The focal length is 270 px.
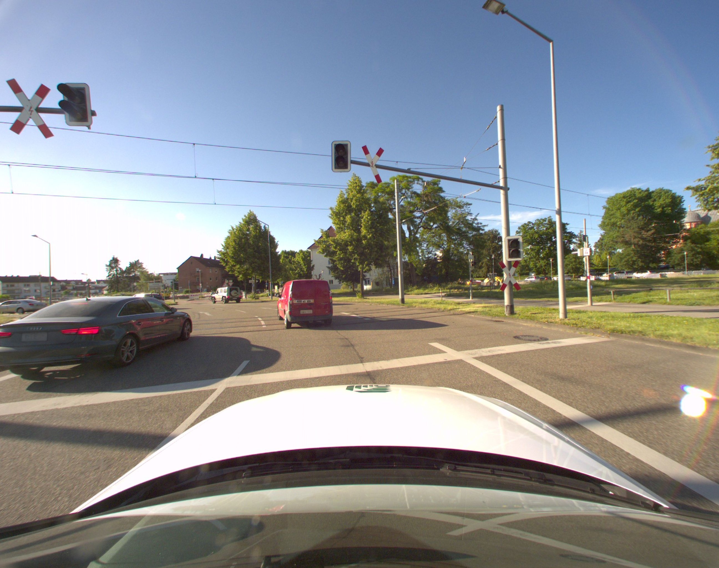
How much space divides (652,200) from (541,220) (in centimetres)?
3043

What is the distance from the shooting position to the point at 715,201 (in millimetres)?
12307

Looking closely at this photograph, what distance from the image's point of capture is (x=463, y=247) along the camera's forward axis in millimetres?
42223

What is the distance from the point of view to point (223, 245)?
118 ft

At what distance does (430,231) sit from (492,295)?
16137 millimetres

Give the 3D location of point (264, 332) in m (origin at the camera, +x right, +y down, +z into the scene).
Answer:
(-3.33, 1.65, 8.95)

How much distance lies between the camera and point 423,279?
4226cm

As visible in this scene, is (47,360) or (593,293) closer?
(47,360)

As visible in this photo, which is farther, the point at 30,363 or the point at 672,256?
the point at 672,256

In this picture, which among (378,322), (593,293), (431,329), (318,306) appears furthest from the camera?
(593,293)

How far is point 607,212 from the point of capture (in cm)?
7573

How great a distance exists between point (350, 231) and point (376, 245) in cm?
285

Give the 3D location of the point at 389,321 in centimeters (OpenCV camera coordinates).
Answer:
(100, 155, 1074)

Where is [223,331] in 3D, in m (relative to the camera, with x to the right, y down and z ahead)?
(-5.03, 1.71, 9.58)

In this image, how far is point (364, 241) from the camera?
21.7 metres

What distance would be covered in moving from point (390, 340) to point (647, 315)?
8591 mm

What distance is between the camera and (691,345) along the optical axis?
17.4 feet

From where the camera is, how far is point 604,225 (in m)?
76.8

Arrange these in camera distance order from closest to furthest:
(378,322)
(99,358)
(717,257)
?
(99,358)
(378,322)
(717,257)

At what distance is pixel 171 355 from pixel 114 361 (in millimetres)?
1189

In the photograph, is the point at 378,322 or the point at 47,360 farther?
the point at 378,322

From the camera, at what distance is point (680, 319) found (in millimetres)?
7789

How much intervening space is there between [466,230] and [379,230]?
56.0 ft
